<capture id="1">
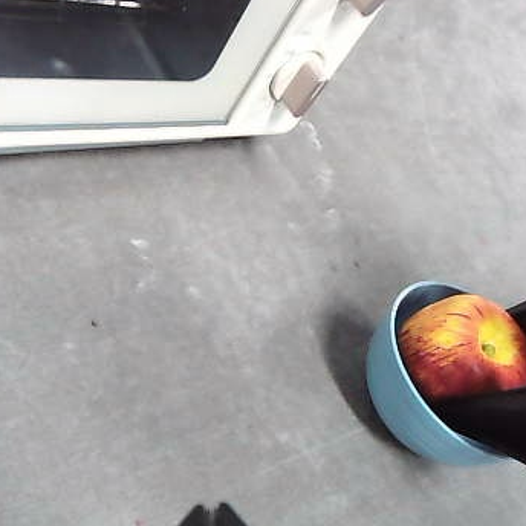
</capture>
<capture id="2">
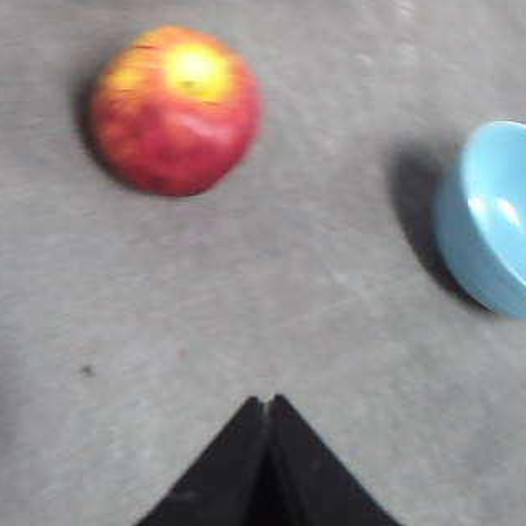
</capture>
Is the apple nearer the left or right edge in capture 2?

Left

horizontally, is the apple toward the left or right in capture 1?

Right

